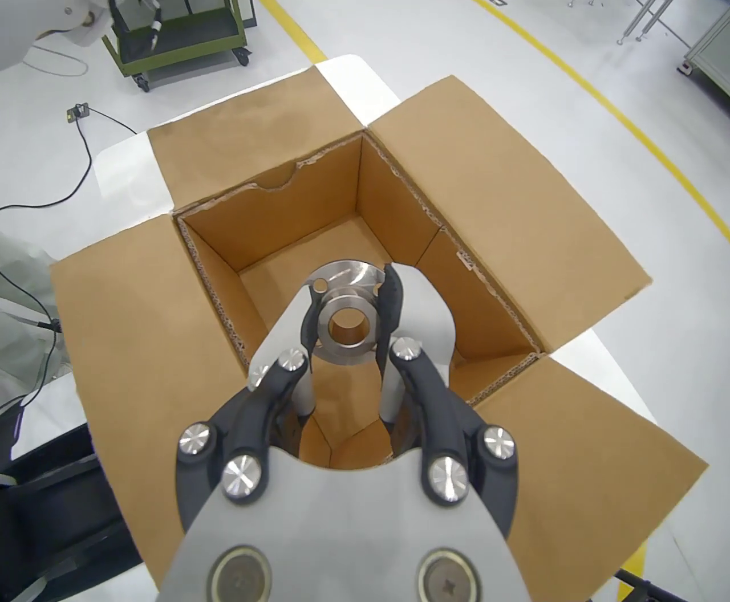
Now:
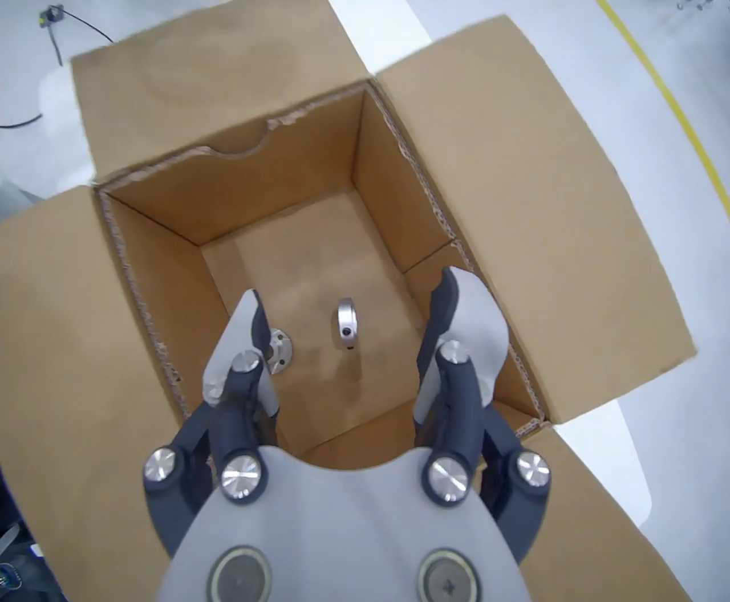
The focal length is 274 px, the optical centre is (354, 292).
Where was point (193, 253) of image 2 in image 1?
[235, 276]
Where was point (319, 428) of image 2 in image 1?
[352, 419]
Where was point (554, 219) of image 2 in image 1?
[511, 200]
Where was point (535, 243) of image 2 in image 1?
[501, 218]
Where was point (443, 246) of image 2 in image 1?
[436, 233]
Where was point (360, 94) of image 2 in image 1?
[359, 140]
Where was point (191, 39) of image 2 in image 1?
[237, 114]
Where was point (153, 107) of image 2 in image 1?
[214, 160]
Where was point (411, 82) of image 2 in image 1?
[394, 127]
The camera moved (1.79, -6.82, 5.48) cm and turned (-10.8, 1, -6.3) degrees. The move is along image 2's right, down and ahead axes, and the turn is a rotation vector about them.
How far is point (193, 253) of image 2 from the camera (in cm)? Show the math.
Same point in image 1: (235, 276)
Lens distortion: small
Corrected for the turn = (235, 276) rotated by (10.8, -1, 6.3) degrees = (231, 209)
Disparity in y = 209 − 253 = -44 px
Pixels from centre = 209 − 292 = -83 px
Depth = (focal length × move down − pixels from centre × move ahead) ÷ disparity = (274 × (-6.82) − (-83) × 5.48) ÷ (-44) = (-1868.68 − (-454.84)) ÷ (-44) = -1413.84 ÷ (-44) = 32.1 cm
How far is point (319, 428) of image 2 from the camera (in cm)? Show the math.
Same point in image 1: (352, 419)
Lens distortion: small
Corrected for the turn = (352, 419) rotated by (10.8, -1, 6.3) degrees = (337, 360)
Disparity in y = 360 − 428 = -68 px
Pixels from centre = 360 − 292 = 68 px
Depth = (focal length × move down − pixels from centre × move ahead) ÷ disparity = (274 × (-6.82) − 68 × 5.48) ÷ (-68) = (-1868.68 − 372.64) ÷ (-68) = -2241.32 ÷ (-68) = 33.0 cm
